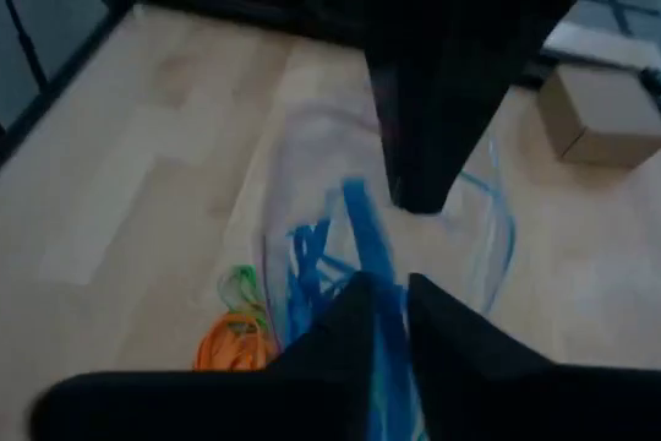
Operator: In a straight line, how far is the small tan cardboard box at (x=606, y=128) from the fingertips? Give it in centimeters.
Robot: 42.6
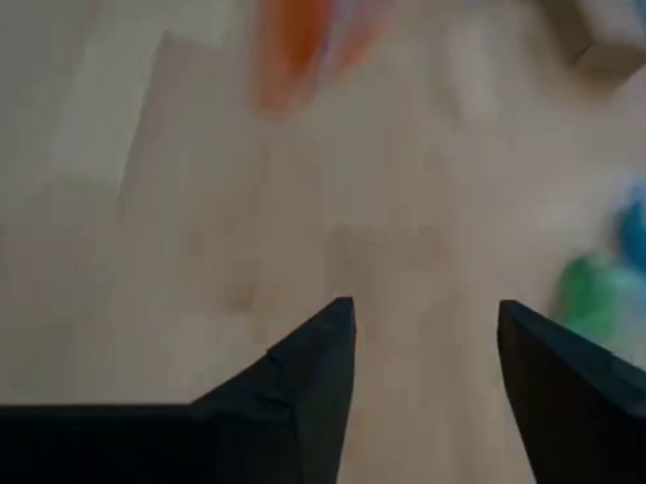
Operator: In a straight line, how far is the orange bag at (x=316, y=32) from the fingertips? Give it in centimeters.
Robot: 35.0
